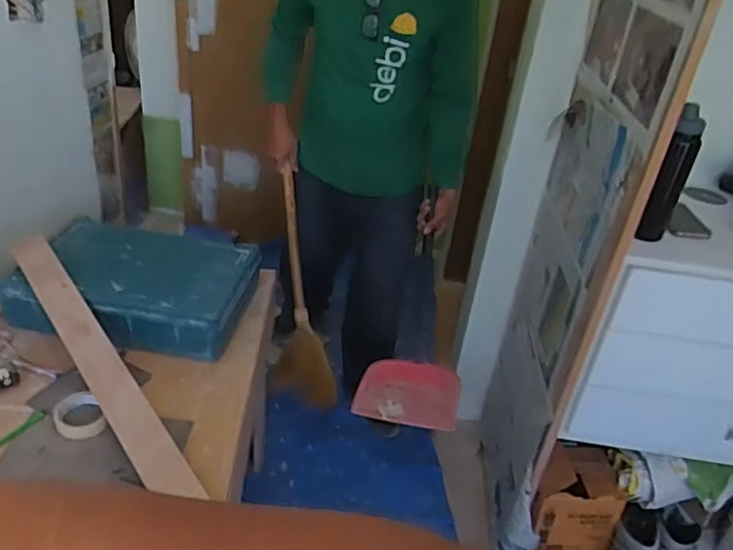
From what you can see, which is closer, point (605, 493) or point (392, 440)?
point (605, 493)

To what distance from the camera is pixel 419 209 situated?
1683mm

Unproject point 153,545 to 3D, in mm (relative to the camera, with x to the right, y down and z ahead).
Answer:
(-84, 107, 239)

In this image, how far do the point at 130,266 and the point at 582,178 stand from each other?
3.321ft

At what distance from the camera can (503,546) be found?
1.459m

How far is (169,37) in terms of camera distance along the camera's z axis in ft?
8.608

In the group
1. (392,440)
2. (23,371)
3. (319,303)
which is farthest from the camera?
(319,303)

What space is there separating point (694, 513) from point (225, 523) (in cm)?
155.5

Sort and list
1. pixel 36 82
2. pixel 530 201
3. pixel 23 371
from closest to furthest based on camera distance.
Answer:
1. pixel 23 371
2. pixel 36 82
3. pixel 530 201

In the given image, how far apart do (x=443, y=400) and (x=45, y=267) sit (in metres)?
1.054

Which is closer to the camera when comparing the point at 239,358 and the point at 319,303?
the point at 239,358

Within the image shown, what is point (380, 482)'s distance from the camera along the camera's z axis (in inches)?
71.25

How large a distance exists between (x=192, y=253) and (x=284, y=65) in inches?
25.18

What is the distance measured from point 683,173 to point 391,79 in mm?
739

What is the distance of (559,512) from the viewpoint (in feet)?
4.763

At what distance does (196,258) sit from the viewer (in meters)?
1.377

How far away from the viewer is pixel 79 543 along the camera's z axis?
0.741ft

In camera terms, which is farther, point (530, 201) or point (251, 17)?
point (251, 17)

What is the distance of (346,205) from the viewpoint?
5.910 ft

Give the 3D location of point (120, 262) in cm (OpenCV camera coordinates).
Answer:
(-55.2, -2.9, 136.6)

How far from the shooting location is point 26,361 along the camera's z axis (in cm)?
116.5

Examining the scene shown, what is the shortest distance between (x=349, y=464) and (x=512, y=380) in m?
0.586

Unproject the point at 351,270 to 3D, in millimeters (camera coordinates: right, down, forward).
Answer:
(-48, -15, 1936)
